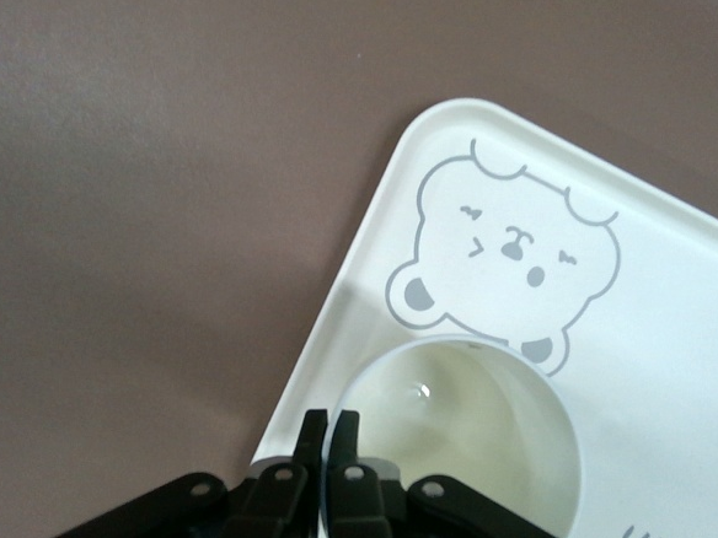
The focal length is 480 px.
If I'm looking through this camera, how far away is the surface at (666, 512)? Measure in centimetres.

23.0 cm.

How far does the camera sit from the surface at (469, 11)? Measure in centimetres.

Estimated at 21.6 cm.

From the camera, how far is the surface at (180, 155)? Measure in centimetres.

That's 20.9 cm.

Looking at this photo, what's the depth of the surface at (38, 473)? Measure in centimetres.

Estimated at 20.9 cm.

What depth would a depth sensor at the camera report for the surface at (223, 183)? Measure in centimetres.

Looks like 21.1 cm.

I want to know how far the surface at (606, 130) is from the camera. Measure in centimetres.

Its depth is about 22.2 cm.

